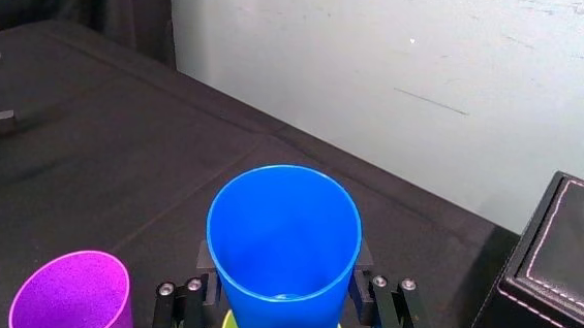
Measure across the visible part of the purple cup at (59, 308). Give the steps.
Physical size: about 6.5 cm
Edges: (9, 308), (131, 308)
Size in pixels = 131 - 9 = 122 px
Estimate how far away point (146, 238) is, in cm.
36.6
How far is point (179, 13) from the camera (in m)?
1.010
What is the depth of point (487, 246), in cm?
35.7
